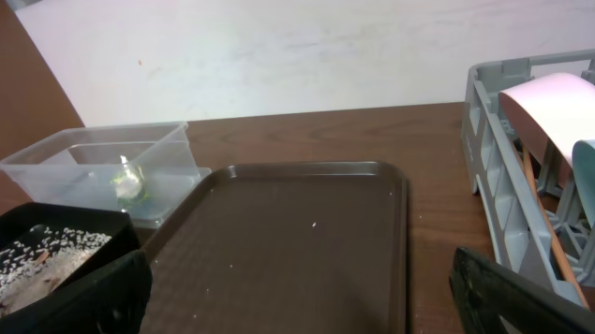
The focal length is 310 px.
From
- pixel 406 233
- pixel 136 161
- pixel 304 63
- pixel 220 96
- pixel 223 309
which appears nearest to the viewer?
pixel 223 309

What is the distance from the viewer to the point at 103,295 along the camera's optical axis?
0.242 feet

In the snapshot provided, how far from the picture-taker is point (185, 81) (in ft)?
2.360

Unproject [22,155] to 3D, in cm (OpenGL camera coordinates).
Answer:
(-47.1, 1.9, -51.0)

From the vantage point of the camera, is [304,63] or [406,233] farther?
[304,63]

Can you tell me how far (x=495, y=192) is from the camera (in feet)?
0.820

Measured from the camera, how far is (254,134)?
2.031ft

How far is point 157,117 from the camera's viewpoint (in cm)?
80.9

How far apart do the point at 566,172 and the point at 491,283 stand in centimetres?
27.3

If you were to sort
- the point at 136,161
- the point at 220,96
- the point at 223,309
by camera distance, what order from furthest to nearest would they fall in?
the point at 220,96, the point at 136,161, the point at 223,309

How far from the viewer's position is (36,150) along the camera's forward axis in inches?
20.84

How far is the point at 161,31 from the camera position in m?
0.665

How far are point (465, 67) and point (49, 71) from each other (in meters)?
1.057

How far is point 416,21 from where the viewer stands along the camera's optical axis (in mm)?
500

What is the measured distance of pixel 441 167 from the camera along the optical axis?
40.0 centimetres

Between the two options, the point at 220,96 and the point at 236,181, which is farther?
the point at 220,96

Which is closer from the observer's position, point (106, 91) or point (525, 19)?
point (525, 19)

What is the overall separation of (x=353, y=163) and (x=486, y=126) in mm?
172

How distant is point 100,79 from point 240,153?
0.537m

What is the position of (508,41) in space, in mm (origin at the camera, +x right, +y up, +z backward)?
(331, 197, -475)

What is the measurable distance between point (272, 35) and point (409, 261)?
487mm

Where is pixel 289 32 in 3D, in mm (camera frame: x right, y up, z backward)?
(-16, 258, -578)

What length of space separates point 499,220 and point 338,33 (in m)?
0.434
